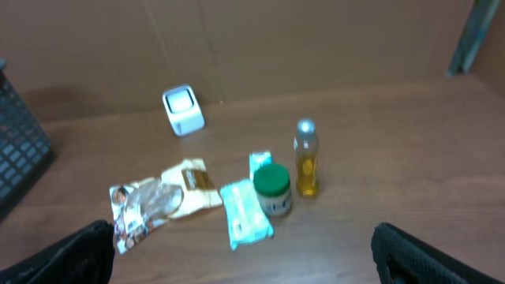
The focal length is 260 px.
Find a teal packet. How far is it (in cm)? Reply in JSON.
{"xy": [249, 227], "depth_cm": 46.6}
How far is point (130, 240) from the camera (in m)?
0.50
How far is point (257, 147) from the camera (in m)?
0.65
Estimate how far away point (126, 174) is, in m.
0.65
